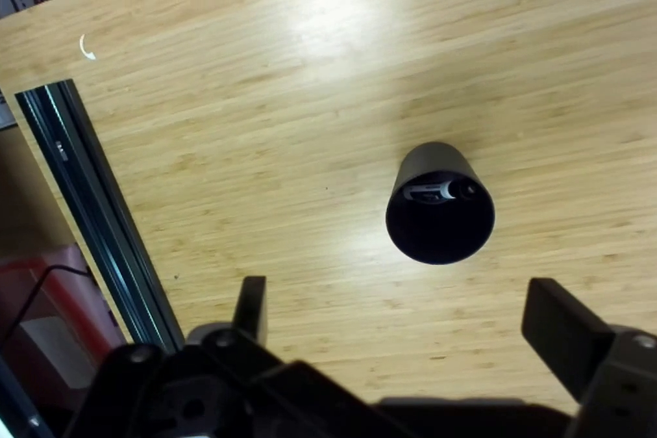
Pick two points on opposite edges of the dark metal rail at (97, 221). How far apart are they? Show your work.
Real size ≈ 6.1 cm
Endpoints: (80, 230), (127, 208)
Size in pixels = sqrt((127 - 80)^2 + (230 - 208)^2) = 52 px
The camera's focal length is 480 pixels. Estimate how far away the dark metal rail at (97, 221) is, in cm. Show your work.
Distance = focal length * real size / size in pixels = 480 * 6.1 / 52 = 56.3 cm
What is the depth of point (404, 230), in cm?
44.8
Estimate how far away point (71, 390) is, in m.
1.075
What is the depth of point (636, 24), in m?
0.416
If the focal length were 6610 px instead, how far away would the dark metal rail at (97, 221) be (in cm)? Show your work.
Distance = focal length * real size / size in pixels = 6610 * 6.1 / 52 = 775.4 cm
